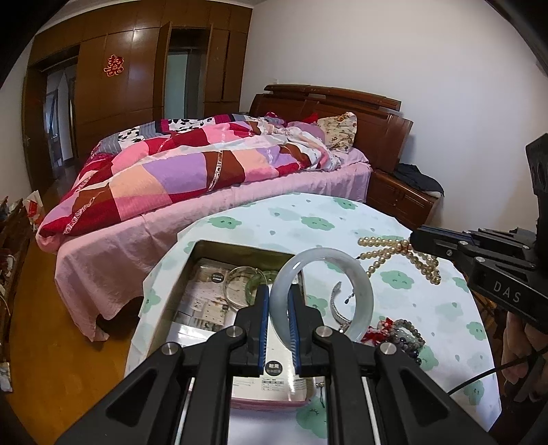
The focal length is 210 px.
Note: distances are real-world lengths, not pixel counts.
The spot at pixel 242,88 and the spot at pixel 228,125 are 7.9 feet apart.
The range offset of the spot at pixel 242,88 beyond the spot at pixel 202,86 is 1.5 feet.
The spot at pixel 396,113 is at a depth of 4.4 feet.
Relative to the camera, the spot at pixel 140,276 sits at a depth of 2.2 feet.
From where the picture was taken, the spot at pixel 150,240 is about 2.1 feet away.
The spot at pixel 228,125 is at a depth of 3.8 feet.
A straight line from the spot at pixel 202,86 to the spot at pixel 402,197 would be 9.6 feet long.
